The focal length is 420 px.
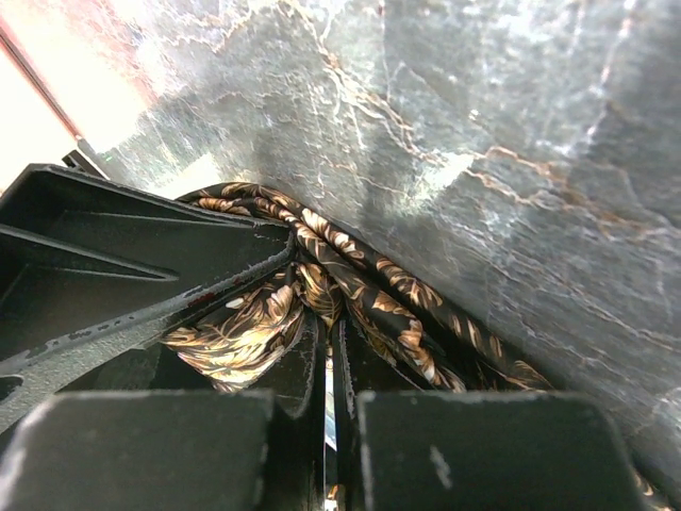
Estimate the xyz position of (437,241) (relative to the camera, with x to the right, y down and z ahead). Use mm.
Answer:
(20, -3, 83)

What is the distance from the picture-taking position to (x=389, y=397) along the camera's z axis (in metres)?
0.035

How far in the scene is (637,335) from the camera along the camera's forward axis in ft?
0.203

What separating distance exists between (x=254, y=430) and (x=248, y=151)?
0.099 m

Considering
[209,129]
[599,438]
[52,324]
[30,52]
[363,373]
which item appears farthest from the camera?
[30,52]

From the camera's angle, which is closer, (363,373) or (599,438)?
(599,438)

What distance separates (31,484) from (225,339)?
0.303ft

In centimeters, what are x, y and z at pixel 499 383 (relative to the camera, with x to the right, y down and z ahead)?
(3.4, 2.7, 8.8)

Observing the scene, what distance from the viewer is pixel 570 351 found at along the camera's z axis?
0.076 m

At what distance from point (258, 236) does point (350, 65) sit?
68 mm

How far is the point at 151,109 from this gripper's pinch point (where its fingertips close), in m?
0.107

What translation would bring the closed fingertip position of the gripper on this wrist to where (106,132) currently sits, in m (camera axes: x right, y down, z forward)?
(-0.147, -0.100, 0.116)

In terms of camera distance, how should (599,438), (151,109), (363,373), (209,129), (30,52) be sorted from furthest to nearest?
(30,52)
(151,109)
(209,129)
(363,373)
(599,438)

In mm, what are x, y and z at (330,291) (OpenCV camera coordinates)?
(-2, 10, 117)

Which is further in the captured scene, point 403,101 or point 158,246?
point 158,246

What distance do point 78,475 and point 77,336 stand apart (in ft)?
0.271

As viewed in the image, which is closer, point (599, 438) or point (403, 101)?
point (599, 438)

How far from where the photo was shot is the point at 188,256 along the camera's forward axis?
0.395 feet

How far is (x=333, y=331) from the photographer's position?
12.0 centimetres

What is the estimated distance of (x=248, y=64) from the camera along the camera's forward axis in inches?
3.47

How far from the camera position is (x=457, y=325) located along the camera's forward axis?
93mm

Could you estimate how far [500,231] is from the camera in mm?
68

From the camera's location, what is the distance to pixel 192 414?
0.107 feet

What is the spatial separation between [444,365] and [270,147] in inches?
2.72

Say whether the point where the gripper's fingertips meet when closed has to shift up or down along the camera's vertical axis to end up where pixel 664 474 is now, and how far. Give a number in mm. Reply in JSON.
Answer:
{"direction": "down", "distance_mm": 22}

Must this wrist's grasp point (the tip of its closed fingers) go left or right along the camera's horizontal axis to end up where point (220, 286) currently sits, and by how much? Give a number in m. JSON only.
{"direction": "left", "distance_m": 0.030}
